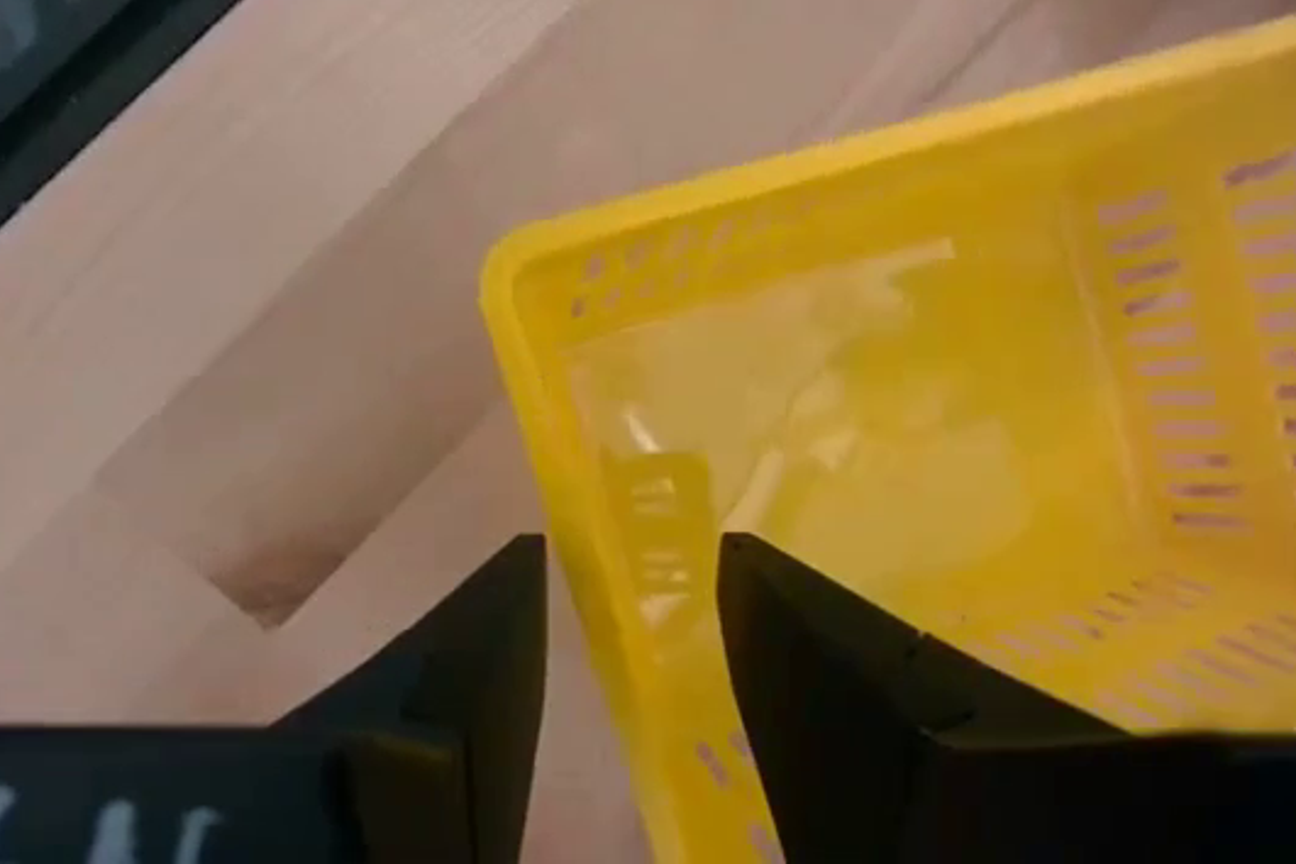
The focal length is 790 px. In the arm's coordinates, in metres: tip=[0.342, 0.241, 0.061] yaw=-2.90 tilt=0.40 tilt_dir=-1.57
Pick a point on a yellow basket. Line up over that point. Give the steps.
Yellow basket: at (933, 350)
Where the gripper would land: (627, 563)
Gap right in the image ~ 0.077 m
Gap up in the image ~ 0.038 m
Image right, in the arm's axes = (cos(yaw), sin(yaw)) = (cos(-2.90), sin(-2.90)) = (-0.971, -0.239)
Image up, in the arm's axes = (-sin(yaw), cos(yaw)) = (0.239, -0.971)
Move = gap right * image right + gap up * image up = 0.077 * (-0.971, -0.239) + 0.038 * (0.239, -0.971) = (-0.066, -0.055) m
Target = tip + move = (0.342, 0.241) + (-0.066, -0.055) = (0.276, 0.186) m
Length of the move = sqrt((-0.066)**2 + (-0.055)**2) = 0.086 m
Lined up before the move (within 0.02 m)? 0.086 >= 0.02, so no
